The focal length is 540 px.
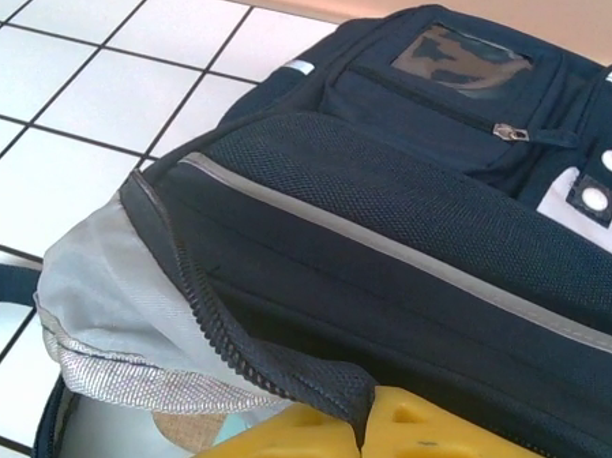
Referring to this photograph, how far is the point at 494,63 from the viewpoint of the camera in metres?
0.338

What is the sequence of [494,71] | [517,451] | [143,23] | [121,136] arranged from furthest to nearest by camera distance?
[143,23], [121,136], [494,71], [517,451]

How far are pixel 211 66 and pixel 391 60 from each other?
186 mm

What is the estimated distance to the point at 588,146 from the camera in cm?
28.7

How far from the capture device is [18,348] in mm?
325

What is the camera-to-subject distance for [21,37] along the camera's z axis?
0.489 m

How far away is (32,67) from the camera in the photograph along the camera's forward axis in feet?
1.528

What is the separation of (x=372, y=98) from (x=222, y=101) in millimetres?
162

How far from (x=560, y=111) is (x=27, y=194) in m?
0.356

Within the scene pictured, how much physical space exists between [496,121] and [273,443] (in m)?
0.269

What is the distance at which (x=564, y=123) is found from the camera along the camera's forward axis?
0.976 ft

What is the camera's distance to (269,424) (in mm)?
79

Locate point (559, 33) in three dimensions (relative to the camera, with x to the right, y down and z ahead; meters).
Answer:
(0.220, -0.170, 0.447)

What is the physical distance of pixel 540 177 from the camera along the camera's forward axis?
27.1 cm

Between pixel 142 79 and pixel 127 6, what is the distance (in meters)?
0.108

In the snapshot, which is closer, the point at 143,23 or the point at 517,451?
the point at 517,451

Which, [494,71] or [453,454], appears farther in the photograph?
[494,71]

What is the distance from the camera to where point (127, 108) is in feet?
1.425

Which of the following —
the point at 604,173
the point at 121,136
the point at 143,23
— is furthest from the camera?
the point at 143,23

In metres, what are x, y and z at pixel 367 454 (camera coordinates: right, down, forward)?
(0.008, 0.029, 0.068)

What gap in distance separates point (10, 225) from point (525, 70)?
0.353 m

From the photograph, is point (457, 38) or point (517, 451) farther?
point (457, 38)

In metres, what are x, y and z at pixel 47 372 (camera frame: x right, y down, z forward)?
(-0.146, 0.081, 0.315)
